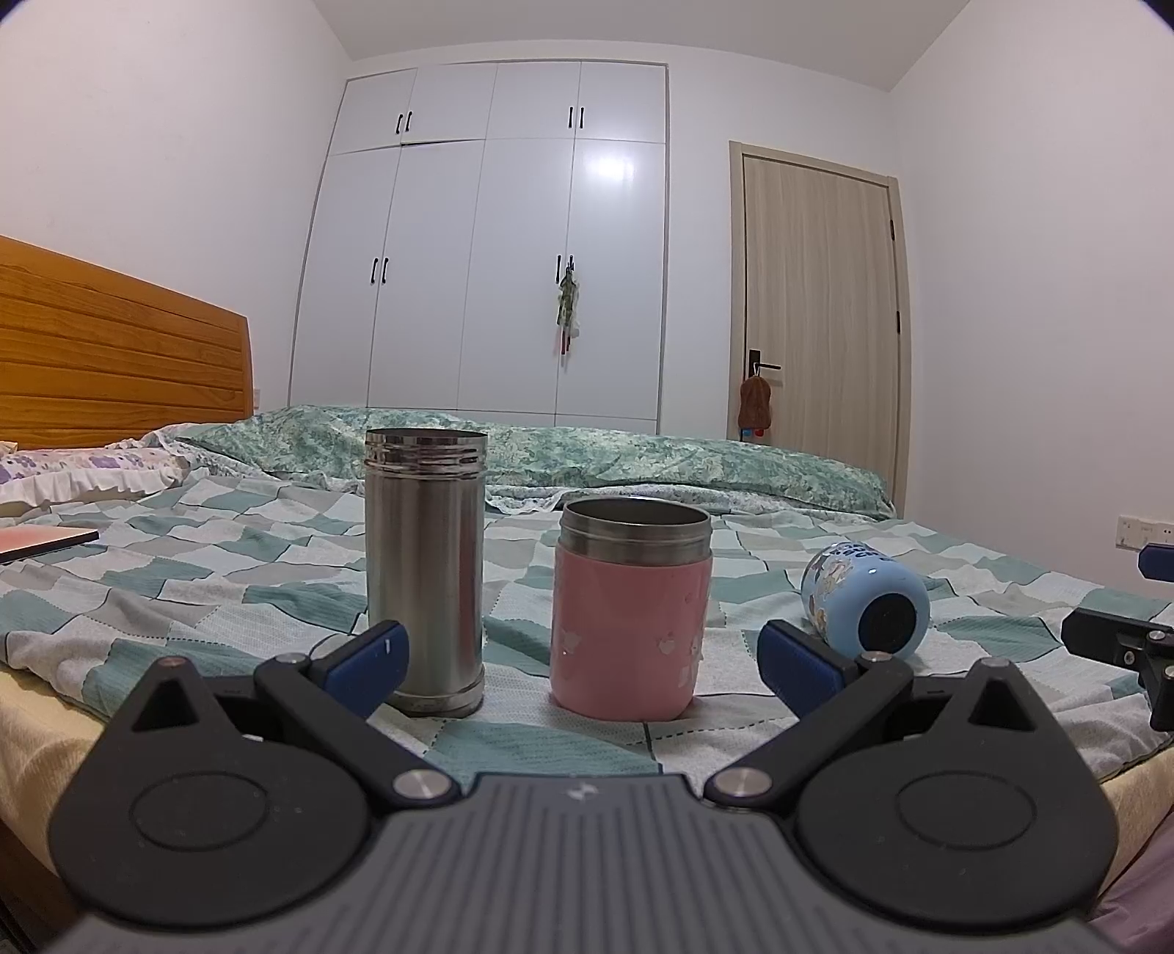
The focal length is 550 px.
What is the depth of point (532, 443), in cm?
122.2
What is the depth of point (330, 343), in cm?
230.1
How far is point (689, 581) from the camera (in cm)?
26.0
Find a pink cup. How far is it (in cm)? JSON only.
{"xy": [633, 561], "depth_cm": 25.4}
